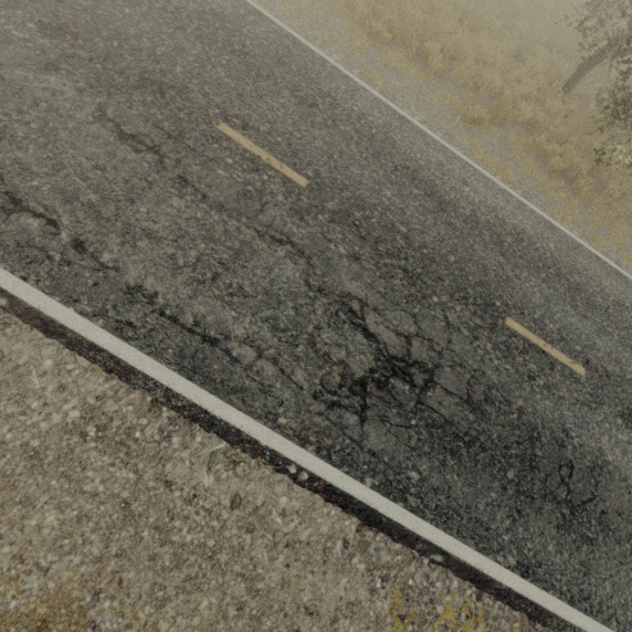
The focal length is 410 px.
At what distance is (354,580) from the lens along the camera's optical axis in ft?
15.6

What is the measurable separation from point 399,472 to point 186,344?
3068mm

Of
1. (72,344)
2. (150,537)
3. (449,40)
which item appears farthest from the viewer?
(449,40)

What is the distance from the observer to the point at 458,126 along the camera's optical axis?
9.22 m

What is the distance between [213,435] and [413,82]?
30.1 feet

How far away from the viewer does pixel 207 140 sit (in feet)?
20.4

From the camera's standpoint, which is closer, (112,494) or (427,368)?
(112,494)

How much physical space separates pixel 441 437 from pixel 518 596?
2.07 meters

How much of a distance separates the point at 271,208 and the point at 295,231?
50 centimetres

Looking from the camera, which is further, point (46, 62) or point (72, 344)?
point (46, 62)

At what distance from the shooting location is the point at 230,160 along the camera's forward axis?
6221 mm

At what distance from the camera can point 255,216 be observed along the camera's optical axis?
5.98 m

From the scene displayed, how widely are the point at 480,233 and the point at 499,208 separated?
1.18 m

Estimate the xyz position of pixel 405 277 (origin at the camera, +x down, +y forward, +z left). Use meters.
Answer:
(-0.63, 6.48, -1.46)

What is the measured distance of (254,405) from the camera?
4985 millimetres

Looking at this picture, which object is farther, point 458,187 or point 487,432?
point 458,187

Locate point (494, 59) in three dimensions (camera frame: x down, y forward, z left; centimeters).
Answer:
(-752, 1123, -523)

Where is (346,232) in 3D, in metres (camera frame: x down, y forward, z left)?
(-1.34, 6.43, -0.51)

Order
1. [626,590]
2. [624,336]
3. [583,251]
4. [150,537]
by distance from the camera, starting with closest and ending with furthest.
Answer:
[150,537] < [626,590] < [624,336] < [583,251]

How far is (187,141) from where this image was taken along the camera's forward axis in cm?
610

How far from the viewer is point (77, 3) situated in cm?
646

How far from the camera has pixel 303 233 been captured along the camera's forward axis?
6138 millimetres

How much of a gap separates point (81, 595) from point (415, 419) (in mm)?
3948
